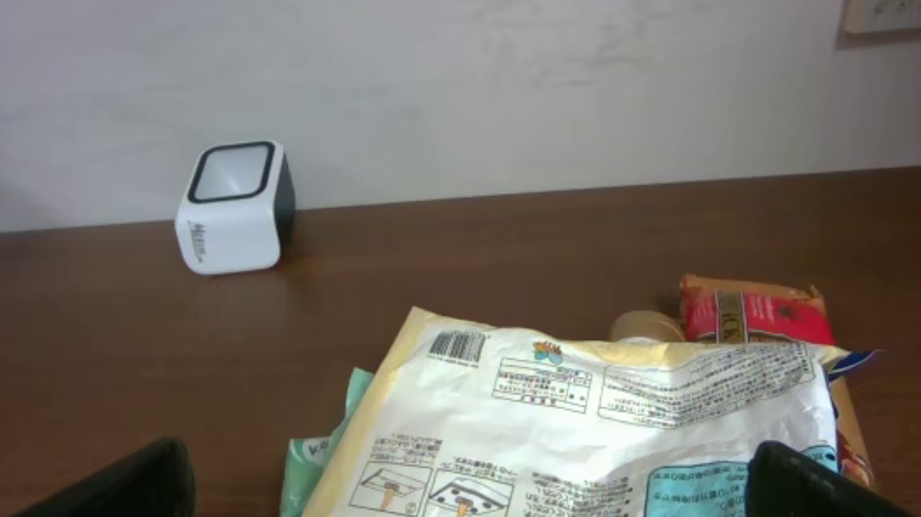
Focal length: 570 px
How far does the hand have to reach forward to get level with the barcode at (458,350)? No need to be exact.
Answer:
6 in
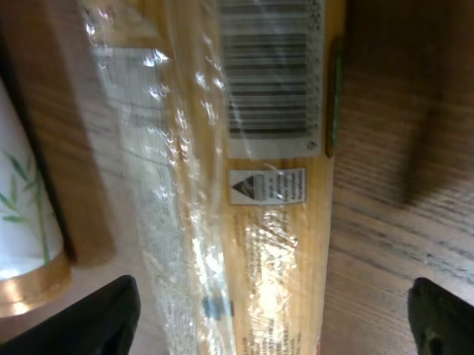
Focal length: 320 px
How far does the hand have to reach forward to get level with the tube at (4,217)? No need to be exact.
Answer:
3 in
